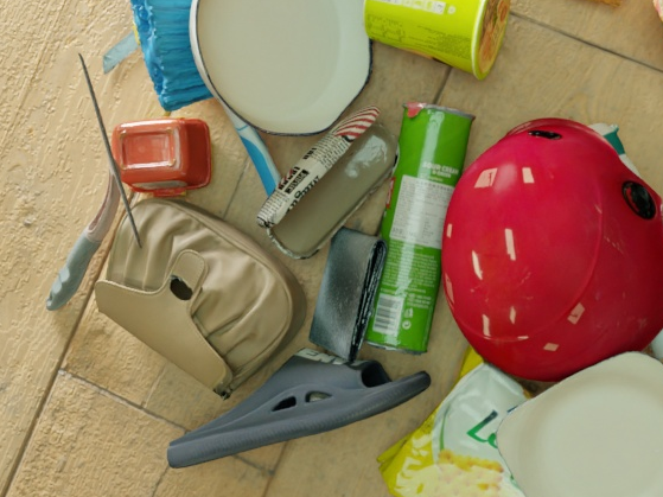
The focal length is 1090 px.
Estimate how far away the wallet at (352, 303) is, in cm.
105.2
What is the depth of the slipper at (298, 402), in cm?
104.3
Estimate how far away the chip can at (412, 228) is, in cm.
104.9
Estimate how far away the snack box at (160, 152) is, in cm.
109.6
